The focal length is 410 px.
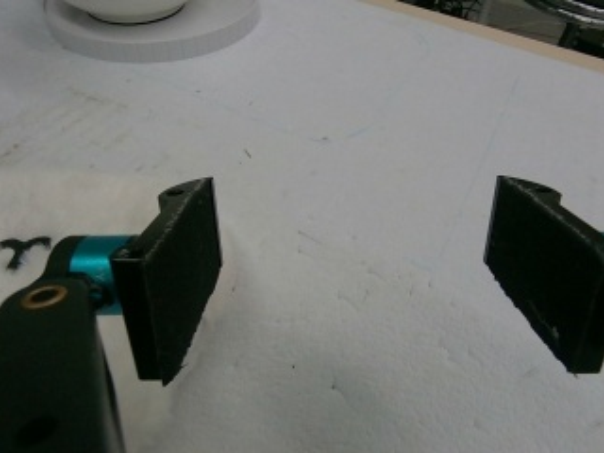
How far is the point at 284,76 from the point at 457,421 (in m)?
0.237

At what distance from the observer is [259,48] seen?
31.3 centimetres

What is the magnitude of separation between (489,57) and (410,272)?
0.221m

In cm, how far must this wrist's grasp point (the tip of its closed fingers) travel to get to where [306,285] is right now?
7.0

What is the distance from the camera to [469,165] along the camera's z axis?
0.756 feet

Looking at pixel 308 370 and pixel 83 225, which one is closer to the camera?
pixel 308 370

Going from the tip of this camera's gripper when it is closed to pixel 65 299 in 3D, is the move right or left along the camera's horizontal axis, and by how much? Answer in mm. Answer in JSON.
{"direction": "left", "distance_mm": 54}

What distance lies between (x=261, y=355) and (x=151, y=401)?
0.041 meters

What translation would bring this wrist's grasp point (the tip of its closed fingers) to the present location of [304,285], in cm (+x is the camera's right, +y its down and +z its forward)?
(-1.2, 1.9, 6.6)

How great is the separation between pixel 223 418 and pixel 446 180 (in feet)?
0.528

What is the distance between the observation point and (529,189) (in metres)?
0.094

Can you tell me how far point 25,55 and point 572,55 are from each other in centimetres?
41.4

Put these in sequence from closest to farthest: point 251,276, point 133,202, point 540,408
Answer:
point 540,408 < point 251,276 < point 133,202

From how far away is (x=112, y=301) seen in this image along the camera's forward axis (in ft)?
0.270

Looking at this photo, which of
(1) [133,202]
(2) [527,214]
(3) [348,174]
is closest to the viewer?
(2) [527,214]

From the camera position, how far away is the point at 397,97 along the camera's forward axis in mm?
273

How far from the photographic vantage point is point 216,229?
0.392 feet

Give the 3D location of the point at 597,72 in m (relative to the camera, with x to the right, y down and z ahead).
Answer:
(0.225, -0.117, 0.300)

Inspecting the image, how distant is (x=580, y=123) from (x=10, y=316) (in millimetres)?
309

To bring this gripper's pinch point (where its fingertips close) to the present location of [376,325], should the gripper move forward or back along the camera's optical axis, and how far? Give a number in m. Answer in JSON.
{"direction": "forward", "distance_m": 0.054}

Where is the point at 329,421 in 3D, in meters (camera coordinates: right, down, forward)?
(0.010, 0.068, 0.142)

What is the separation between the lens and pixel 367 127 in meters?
0.251

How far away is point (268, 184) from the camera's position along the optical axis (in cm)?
21.8

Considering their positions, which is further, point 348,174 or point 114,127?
point 114,127

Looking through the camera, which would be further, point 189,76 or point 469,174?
point 189,76

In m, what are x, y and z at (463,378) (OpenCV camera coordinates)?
(0.061, 0.058, 0.152)

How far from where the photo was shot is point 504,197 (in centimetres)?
10.1
